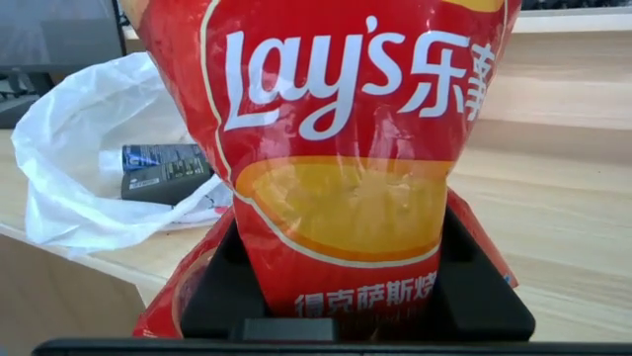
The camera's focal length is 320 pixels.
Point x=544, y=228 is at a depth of 31.1 cm.
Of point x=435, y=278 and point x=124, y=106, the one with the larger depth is point x=124, y=106.
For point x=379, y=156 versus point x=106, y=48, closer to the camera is point x=379, y=156.
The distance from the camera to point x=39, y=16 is 65.2 cm.
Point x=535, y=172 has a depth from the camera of 39.6 cm.
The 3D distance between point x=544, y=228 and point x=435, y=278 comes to 30.4 cm.
